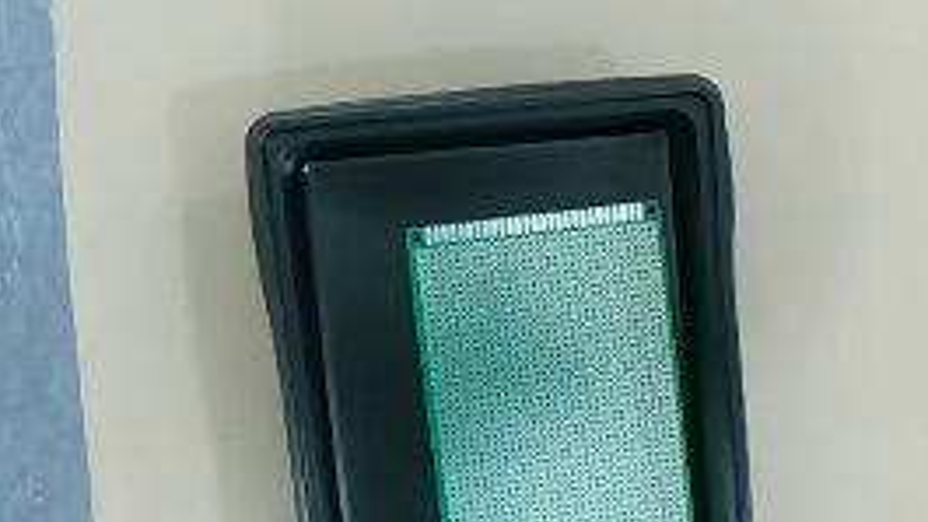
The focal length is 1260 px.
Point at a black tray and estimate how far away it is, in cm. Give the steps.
Position in the image: (351, 183)
Endpoints: (289, 430), (741, 380)
Apparent span = sqrt((741 - 289)^2 + (430 - 380)^2) = 455 px
Physical span ≈ 13.4 cm
Depth = focal length * physical span / apparent span = 1260 * 13.4 / 455 = 37.1 cm
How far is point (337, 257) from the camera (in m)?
0.385
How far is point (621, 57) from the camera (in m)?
0.391
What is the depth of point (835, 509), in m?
0.408
